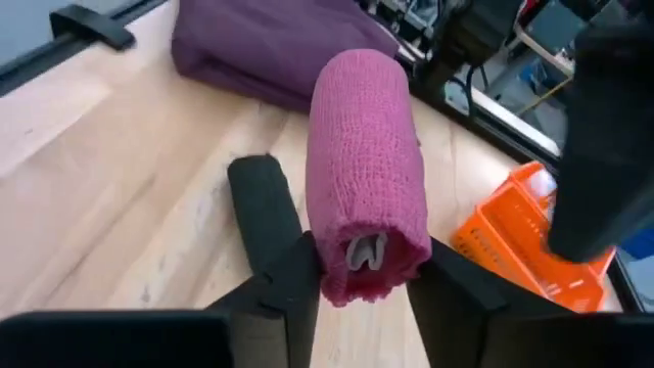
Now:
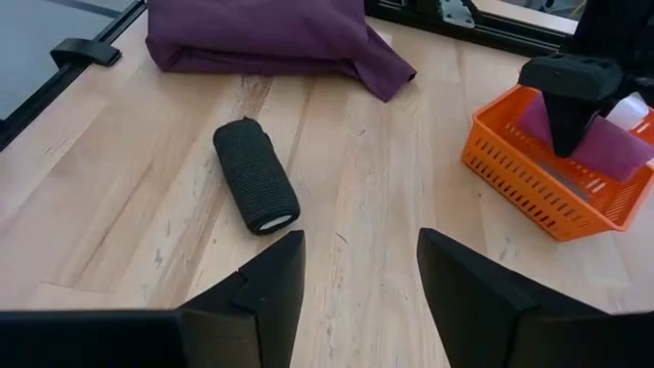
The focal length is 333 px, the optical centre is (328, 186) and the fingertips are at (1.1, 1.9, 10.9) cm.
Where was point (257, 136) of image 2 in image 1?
[278, 178]
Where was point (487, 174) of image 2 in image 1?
[474, 260]
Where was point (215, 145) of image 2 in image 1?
[228, 175]
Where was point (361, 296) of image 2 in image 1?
out of view
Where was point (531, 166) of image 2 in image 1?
[515, 262]
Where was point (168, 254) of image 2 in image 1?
[157, 292]
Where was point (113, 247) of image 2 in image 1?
[93, 272]
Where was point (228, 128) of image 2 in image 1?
[248, 161]
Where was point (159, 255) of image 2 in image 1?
[148, 291]
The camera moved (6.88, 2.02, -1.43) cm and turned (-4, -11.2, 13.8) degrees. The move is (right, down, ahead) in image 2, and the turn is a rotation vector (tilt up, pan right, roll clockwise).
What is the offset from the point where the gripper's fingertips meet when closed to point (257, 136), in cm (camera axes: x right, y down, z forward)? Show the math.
In image 1: (278, 178)
Lens distortion: small
Without the rotation = (278, 178) rotated by (4, 11.2, -13.8) degrees = (340, 159)
Disparity in x = 340 − 257 = 83 px
Pixels from centre = 340 − 328 = 12 px
Depth = (focal length × move right − pixels from centre × move ahead) / disparity = (333 × 6.88 − 12 × (-1.43)) / 83 = (2291.04 − (-17.16)) / 83 = 2308.2 / 83 = 27.8 cm
Right of the camera = (x − centre x) × depth / focal length = (257 − 328) × 27.8 / 333 = -5.9 cm
Down from the camera = (y − centre y) × depth / focal length = (136 − 186) × 27.8 / 333 = -4.2 cm
From the fingertips = (right, down, depth) − fingertips = (-5.9, -4.2, 27.8) − (1.1, 1.9, 10.9) = (-7.0, -6.1, 16.9) cm
Would closing now pinch that exact spot? no
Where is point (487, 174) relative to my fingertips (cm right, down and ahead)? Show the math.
In image 1: (474, 260)
Lens distortion: small
Without the rotation = (474, 260) rotated by (4, 11.2, -13.8) degrees = (570, 194)
Disparity in x = 570 − 487 = 83 px
Pixels from centre = 570 − 328 = 242 px
Depth = (focal length × move right − pixels from centre × move ahead) / disparity = (333 × 6.88 − 242 × (-1.43)) / 83 = (2291.04 − (-346.06)) / 83 = 2637.1 / 83 = 31.8 cm
Right of the camera ≈ 15.4 cm
Down from the camera ≈ -1.2 cm
From the fingertips = (right, down, depth) − fingertips = (15.4, -1.2, 31.8) − (1.1, 1.9, 10.9) = (14.3, -3.1, 20.9) cm
Would closing now pinch that exact spot? no
